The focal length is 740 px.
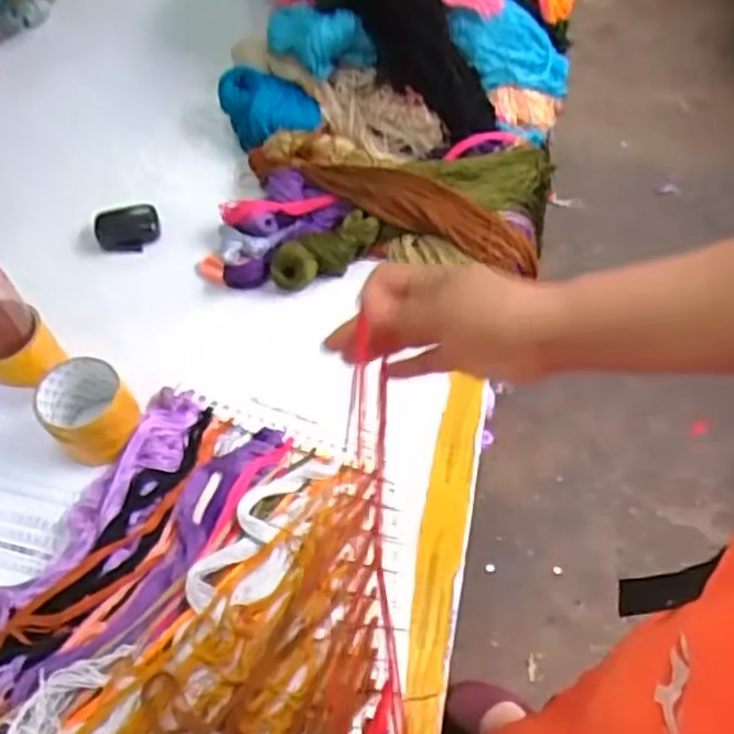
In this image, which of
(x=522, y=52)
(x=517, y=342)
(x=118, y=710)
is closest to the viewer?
(x=517, y=342)

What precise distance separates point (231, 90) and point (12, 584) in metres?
0.669

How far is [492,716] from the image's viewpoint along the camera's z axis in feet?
3.749

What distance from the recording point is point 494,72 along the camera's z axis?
0.978 m

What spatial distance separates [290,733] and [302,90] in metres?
0.804

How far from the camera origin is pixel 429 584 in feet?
2.213

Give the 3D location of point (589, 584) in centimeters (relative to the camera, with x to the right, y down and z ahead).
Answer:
(40.2, 39.4, 133.5)

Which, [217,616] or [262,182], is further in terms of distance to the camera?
[262,182]

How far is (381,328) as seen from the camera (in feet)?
1.572

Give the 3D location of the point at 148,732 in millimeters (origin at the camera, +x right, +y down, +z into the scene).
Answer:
(-167, 279, 562)

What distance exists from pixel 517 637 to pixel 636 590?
2.805 ft

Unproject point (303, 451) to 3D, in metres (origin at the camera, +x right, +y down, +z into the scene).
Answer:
(-0.064, 0.086, 0.749)

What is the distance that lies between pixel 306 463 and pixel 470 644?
26.95 inches

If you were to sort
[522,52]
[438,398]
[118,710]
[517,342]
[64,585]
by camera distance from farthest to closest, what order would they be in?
[522,52] → [438,398] → [64,585] → [118,710] → [517,342]

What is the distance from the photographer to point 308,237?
0.861m

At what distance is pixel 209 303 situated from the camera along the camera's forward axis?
0.902 meters

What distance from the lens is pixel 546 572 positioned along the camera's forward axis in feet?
4.427

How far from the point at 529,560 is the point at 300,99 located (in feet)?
2.949

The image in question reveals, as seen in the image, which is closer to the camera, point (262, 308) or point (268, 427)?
point (268, 427)

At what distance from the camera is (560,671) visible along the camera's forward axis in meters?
1.234

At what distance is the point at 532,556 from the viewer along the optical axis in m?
1.369

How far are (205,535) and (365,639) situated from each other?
173 mm

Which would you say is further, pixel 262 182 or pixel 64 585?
pixel 262 182
